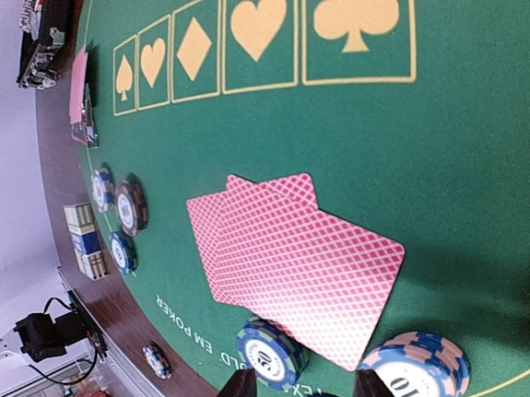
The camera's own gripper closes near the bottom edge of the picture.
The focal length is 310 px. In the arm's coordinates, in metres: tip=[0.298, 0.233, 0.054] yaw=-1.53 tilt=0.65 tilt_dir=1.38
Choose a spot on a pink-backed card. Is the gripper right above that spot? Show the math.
Pink-backed card: pixel (312, 272)
Spot straight below the gripper: (360, 330)
Gap right in the image ≈ -0.024 m
Gap up in the image ≈ 0.021 m
Image right, in the arm's axes = (cos(yaw), sin(yaw)) = (cos(-1.53), sin(-1.53)) = (0.041, -0.999)
Image up, in the arm's axes = (-sin(yaw), cos(yaw)) = (0.999, 0.041)
Move = gap right × image right + gap up × image up = -0.024 × (0.041, -0.999) + 0.021 × (0.999, 0.041) = (0.020, 0.025) m
Target = tip + move = (0.298, 0.233) + (0.020, 0.025) = (0.318, 0.258) m
Distance to move = √(0.020² + 0.025²) = 0.032 m
Lined up (within 0.02 m)? 0.032 ≥ 0.02, so no
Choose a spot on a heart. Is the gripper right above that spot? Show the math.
Heart: pixel (256, 25)
Spot straight below the gripper: (360, 330)
Gap right in the image ≈ -0.050 m
Gap up in the image ≈ 0.126 m
Image right, in the arm's axes = (cos(yaw), sin(yaw)) = (cos(-1.53), sin(-1.53)) = (0.041, -0.999)
Image up, in the arm's axes = (-sin(yaw), cos(yaw)) = (0.999, 0.041)
Move = gap right × image right + gap up × image up = -0.050 × (0.041, -0.999) + 0.126 × (0.999, 0.041) = (0.124, 0.055) m
Target = tip + move = (0.298, 0.233) + (0.124, 0.055) = (0.422, 0.288) m
Distance to move = √(0.124² + 0.055²) = 0.136 m
Lined up (within 0.02 m)? 0.136 ≥ 0.02, so no
